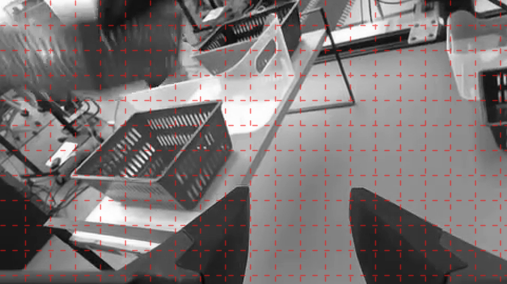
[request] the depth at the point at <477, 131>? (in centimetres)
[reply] 42.7 centimeters.
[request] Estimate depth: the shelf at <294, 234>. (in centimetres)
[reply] 44.3 centimeters.
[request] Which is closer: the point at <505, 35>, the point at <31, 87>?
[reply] The point at <31, 87>.
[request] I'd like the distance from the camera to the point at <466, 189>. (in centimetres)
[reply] 37.4 centimeters.
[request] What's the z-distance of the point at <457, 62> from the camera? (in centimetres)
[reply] 45.7 centimeters.
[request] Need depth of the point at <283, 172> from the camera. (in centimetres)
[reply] 54.3 centimeters.
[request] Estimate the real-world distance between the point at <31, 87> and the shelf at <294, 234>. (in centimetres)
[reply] 32.9 centimeters.
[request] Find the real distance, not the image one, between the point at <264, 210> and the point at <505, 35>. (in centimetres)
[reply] 47.2 centimeters.
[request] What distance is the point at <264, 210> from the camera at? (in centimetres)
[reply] 50.0 centimeters.
